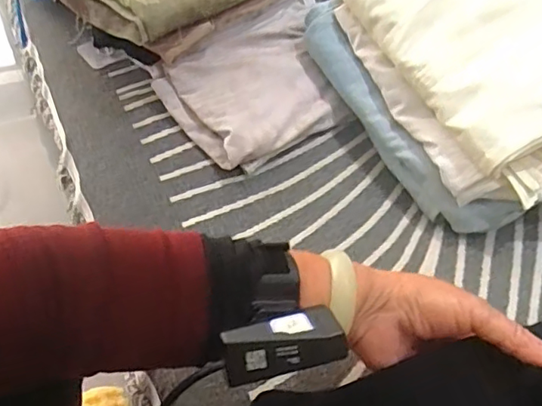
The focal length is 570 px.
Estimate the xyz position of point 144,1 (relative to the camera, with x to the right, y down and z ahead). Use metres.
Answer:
(-0.129, -0.203, 0.575)

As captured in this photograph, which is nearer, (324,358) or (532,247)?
(324,358)

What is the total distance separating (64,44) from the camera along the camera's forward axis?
730 mm

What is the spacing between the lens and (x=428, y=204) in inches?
22.40

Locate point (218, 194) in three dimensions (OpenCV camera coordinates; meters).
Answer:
(-0.054, -0.009, 0.578)

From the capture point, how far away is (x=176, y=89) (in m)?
0.622

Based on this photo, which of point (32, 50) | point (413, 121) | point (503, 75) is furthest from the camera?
point (32, 50)

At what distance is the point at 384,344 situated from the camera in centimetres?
37.8

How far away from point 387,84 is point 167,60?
234mm

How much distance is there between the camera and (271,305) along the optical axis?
13.67 inches

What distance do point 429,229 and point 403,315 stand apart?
0.220m

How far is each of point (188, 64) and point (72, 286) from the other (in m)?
0.378

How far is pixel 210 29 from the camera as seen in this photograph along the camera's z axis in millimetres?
632

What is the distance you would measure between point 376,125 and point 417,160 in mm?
57

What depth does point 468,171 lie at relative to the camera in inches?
20.84

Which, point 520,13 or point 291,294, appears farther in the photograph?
point 520,13

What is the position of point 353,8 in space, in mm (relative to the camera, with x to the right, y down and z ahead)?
(85, -202, 608)

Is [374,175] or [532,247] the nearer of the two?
[532,247]

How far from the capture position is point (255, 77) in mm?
635

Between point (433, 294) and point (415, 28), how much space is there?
0.980 ft

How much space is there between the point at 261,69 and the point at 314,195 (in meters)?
0.163

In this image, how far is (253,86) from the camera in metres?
0.626

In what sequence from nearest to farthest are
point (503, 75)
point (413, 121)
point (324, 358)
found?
point (324, 358) → point (503, 75) → point (413, 121)
